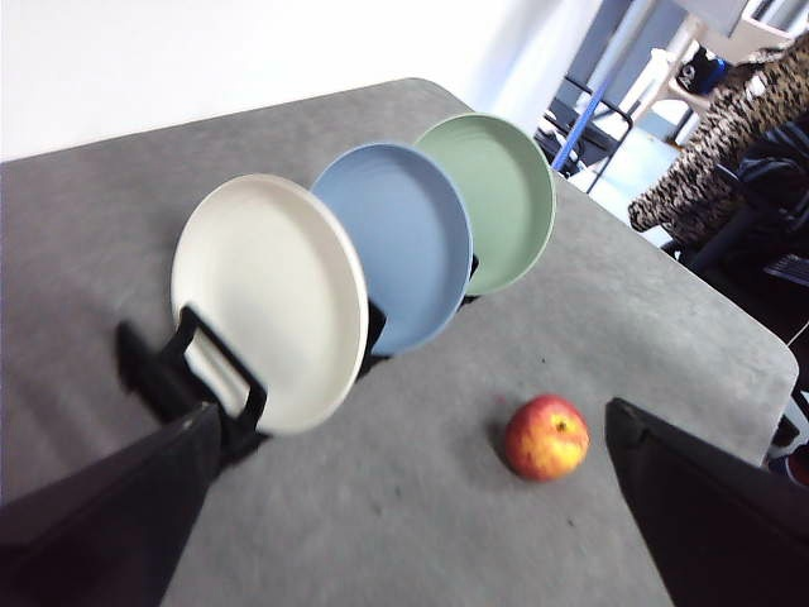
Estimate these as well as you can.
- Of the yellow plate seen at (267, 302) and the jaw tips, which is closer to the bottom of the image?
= the jaw tips
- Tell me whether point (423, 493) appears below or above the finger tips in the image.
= below
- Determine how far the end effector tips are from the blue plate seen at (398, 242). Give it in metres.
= 0.441
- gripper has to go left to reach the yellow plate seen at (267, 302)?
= yep
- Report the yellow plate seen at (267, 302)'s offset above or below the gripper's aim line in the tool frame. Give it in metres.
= down 0.099
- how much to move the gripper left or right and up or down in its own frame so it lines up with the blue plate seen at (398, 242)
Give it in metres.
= left 0.015, then down 0.068
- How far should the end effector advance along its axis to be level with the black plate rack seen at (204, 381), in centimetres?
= 32.2
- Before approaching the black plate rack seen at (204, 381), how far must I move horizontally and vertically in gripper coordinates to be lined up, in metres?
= left 0.179, then down 0.161
